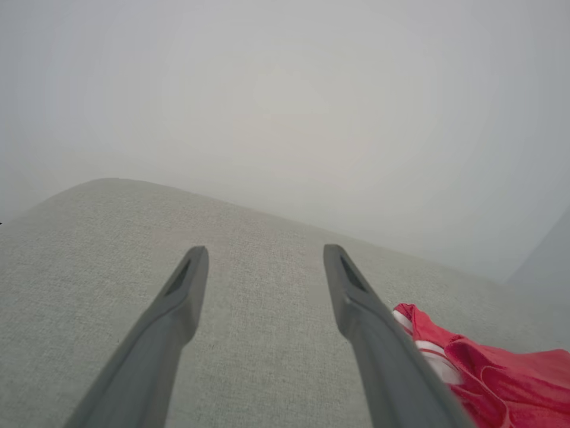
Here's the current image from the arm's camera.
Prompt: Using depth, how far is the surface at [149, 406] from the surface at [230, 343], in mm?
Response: About 201 millimetres apart.

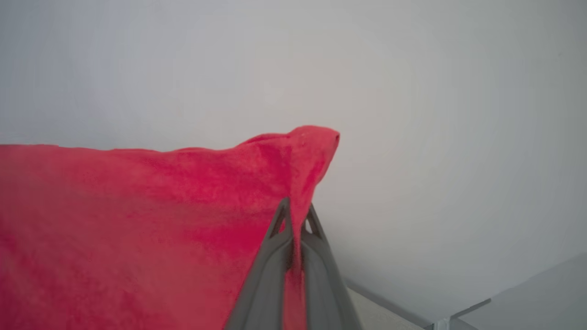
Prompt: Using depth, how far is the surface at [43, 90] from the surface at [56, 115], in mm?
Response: About 109 millimetres apart.

